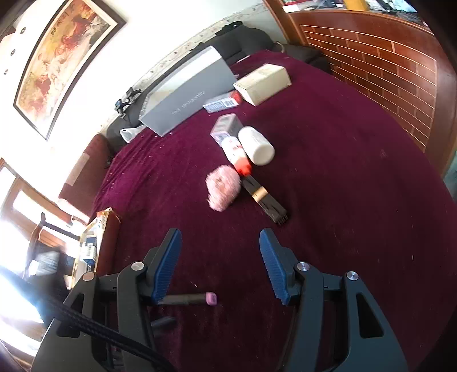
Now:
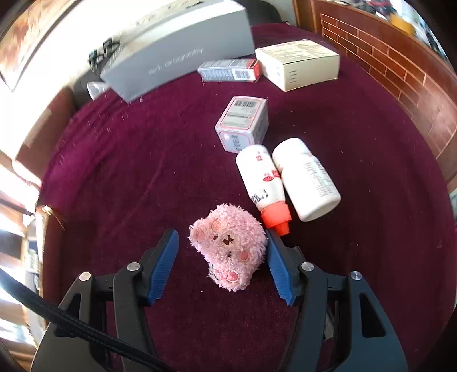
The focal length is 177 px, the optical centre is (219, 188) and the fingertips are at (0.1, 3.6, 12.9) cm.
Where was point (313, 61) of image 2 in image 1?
[266, 80]
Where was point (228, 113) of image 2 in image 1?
[216, 125]
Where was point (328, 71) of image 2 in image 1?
[281, 81]
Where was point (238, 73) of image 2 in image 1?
[227, 102]
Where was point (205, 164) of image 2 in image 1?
[211, 156]
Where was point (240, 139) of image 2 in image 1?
[223, 137]
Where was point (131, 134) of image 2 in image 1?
[168, 154]
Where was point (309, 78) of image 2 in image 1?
[269, 91]
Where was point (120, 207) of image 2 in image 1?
[164, 193]
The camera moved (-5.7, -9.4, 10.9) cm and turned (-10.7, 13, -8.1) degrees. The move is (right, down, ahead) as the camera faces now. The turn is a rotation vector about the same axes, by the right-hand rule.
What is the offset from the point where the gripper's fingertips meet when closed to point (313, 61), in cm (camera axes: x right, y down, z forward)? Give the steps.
Same point in image 1: (266, 80)
Lens distortion: too large to triangulate
Depth by eye ≈ 15.5 cm
Right of the camera ≈ 11.8 cm
Down from the camera ≈ -15.8 cm
From the fingertips = (right, down, depth) - fingertips = (11.8, -15.8, 15.5) - (0.1, 3.6, 12.9) = (11.7, -19.4, 2.6) cm
If I closed now, would that point be between the fingertips? no
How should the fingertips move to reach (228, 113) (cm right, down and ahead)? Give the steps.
Same point in image 1: (216, 125)
Lens distortion: small
Without the rotation = (216, 125) rotated by (10.7, -13, 8.1) degrees = (185, 80)
Shift in x = 185 - 228 = -43 px
Pixels from centre = 185 - 219 = -34 px
Depth = (focal length * move right - pixels from centre * move ahead) / shift = (177 * (-5.7) - (-34) * 10.9) / (-43) = (-1008.9 - (-370.6)) / (-43) = -638.3 / (-43) = 14.8 cm
Right of the camera ≈ 0.8 cm
Down from the camera ≈ -6.8 cm
From the fingertips = (right, down, depth) - fingertips = (0.8, -6.8, 14.8) - (0.1, 3.6, 12.9) = (0.7, -10.4, 1.9) cm
If I closed now, would that point be between the fingertips? no
